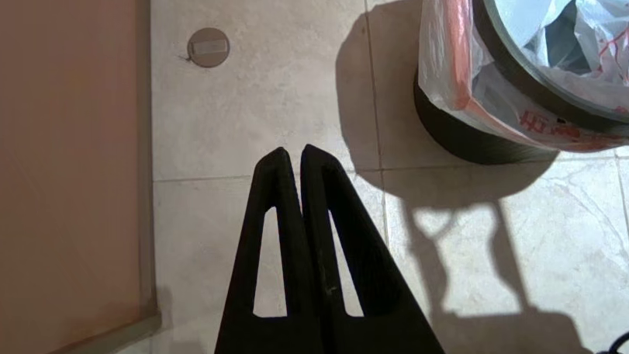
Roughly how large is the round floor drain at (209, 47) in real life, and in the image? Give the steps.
Real size ≈ 5.7 cm
Edge pixels: (188, 47), (229, 47)
Apparent size = 229 - 188 = 41 px
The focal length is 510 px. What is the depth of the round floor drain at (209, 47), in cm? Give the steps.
Depth = focal length · real size / apparent size = 510 · 5.7 / 41 = 70.9 cm
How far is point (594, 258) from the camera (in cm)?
62.6
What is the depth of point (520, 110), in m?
0.394
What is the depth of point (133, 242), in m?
0.589
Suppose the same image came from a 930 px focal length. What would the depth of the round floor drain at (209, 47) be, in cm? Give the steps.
Depth = focal length · real size / apparent size = 930 · 5.7 / 41 = 129.3 cm
